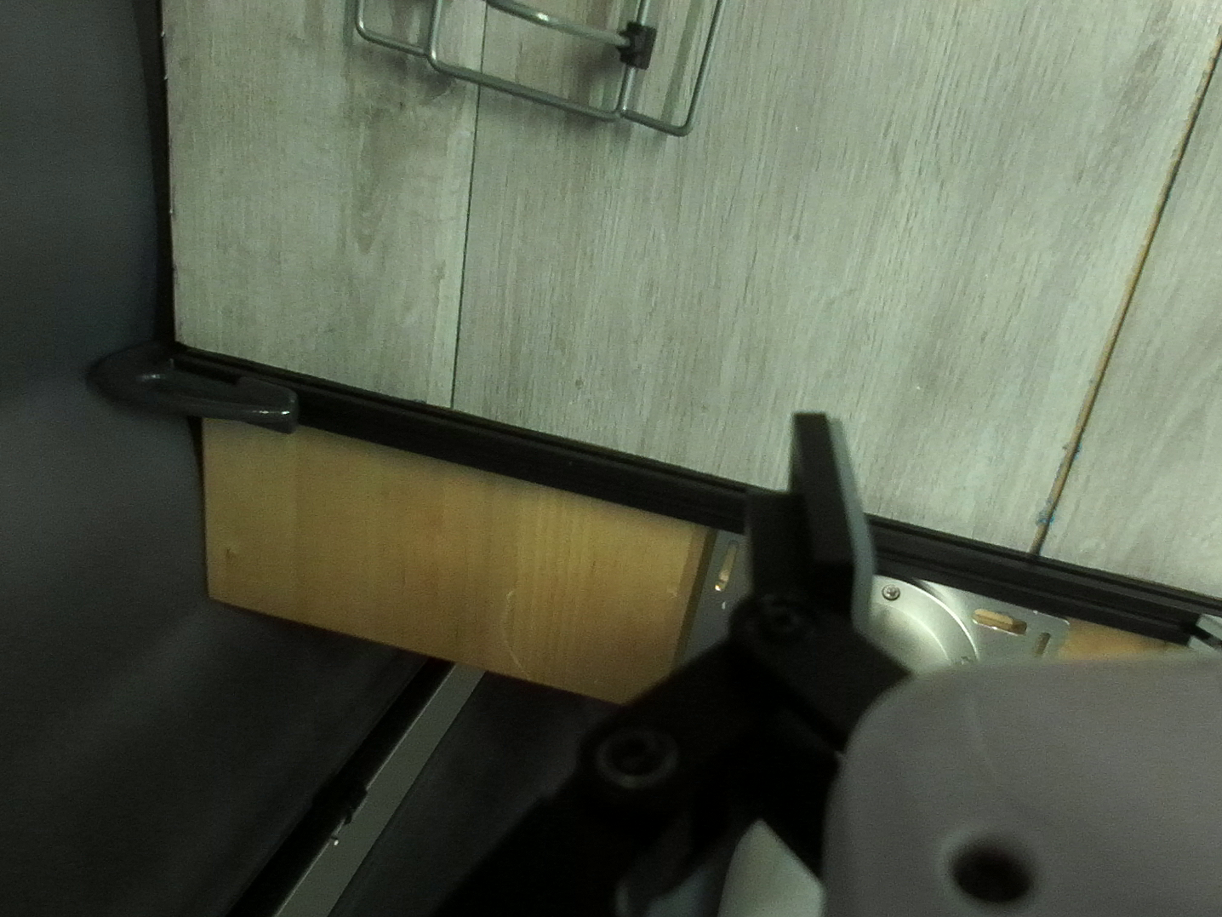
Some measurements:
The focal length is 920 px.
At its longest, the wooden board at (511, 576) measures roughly 28 cm.
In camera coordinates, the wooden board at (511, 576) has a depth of 52 cm.
